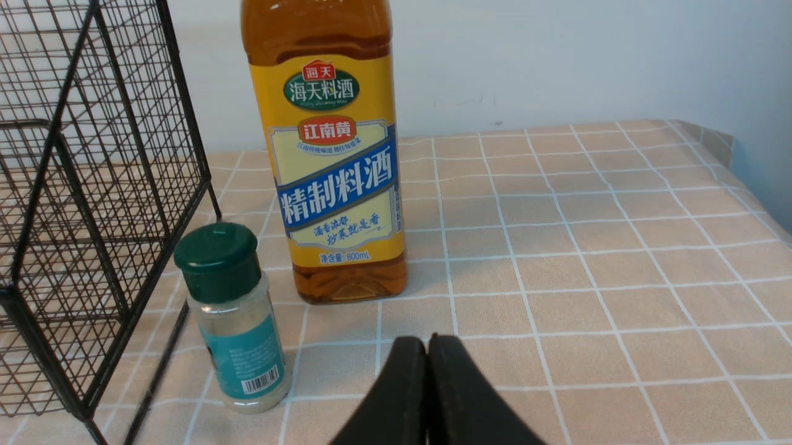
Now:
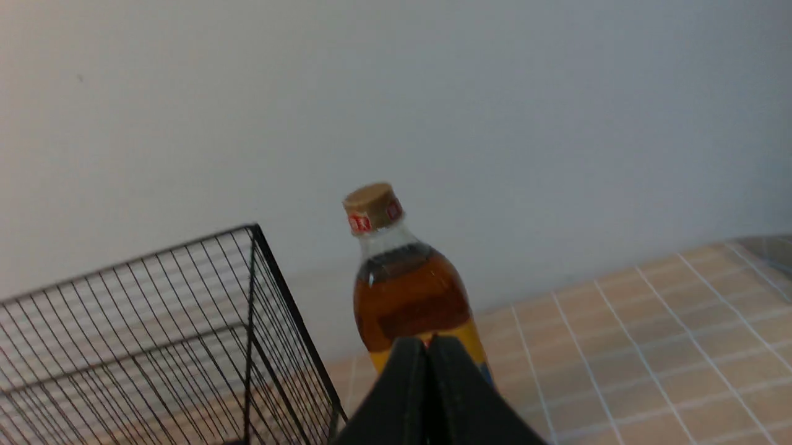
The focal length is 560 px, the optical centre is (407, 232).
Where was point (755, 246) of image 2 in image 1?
[694, 130]
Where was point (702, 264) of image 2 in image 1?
[639, 135]
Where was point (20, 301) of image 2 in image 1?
out of view
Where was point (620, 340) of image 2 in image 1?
[538, 186]
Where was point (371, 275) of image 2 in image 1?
out of view
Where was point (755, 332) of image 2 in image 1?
[679, 201]
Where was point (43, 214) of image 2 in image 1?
out of view
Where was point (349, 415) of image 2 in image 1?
[217, 205]
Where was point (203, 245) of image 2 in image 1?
out of view
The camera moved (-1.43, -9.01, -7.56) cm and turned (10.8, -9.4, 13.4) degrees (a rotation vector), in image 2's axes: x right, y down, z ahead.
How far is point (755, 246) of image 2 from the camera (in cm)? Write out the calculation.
Same point in image 1: (694, 130)
Lens distortion: small
Corrected for the turn = (694, 130) rotated by (-10.8, 9.4, -13.4) degrees = (788, 152)
Disparity in y = 152 - 246 = -94 px
Pixels from centre = 152 - 232 = -80 px
Depth = (focal length · move down - pixels from centre · move ahead) / disparity = (560 · (-9.01) - (-80) · (-7.56)) / (-94) = (-5045.6 - 604.8) / (-94) = -5650.4 / (-94) = 60.1 cm
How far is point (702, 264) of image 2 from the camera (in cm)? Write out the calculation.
Same point in image 1: (639, 135)
Lens distortion: small
Corrected for the turn = (639, 135) rotated by (-10.8, 9.4, -13.4) degrees = (728, 172)
Disparity in y = 172 - 264 = -92 px
Pixels from centre = 172 - 232 = -60 px
Depth = (focal length · move down - pixels from centre · move ahead) / disparity = (560 · (-9.01) - (-60) · (-7.56)) / (-92) = (-5045.6 - 453.6) / (-92) = -5499.2 / (-92) = 59.8 cm
